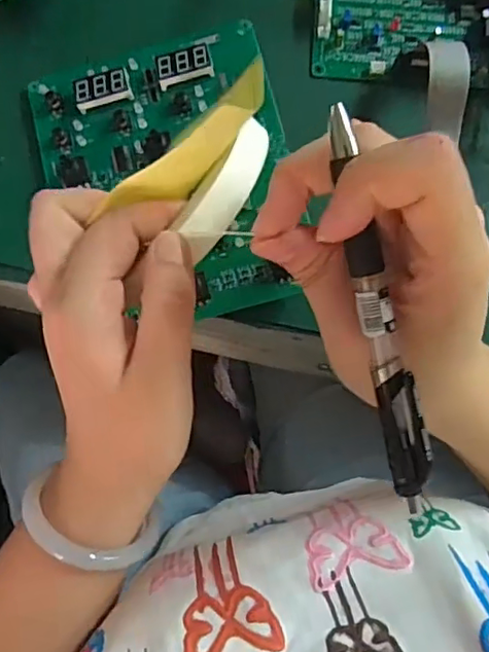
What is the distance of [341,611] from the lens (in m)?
0.253

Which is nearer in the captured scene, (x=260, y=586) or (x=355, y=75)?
(x=260, y=586)

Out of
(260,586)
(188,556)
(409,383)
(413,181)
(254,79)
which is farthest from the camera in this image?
(254,79)

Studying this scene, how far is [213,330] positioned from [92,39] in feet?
0.771

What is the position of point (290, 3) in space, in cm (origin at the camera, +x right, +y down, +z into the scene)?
(3.5, -24.5, 45.7)

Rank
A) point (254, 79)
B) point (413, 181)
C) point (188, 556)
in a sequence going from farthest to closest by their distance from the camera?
point (254, 79) > point (188, 556) > point (413, 181)

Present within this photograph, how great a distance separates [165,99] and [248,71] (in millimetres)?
62

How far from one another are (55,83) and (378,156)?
33.2cm

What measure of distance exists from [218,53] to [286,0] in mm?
80

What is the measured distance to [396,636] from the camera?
0.236 meters

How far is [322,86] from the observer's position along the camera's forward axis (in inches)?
17.44

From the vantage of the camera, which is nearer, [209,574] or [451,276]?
[451,276]

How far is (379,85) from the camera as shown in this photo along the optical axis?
0.443 metres

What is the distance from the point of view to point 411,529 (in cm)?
27.4

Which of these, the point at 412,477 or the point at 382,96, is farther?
the point at 382,96

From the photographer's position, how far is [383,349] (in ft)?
0.687

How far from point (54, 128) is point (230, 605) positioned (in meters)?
0.332

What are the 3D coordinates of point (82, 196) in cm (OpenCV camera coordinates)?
(-6.7, -5.4, 25.3)

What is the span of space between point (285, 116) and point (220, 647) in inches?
13.16

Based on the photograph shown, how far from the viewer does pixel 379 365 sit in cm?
21.0

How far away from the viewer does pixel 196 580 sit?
10.78 inches

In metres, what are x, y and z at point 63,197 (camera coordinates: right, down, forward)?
(-0.074, -0.053, 0.249)

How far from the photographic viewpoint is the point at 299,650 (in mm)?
240
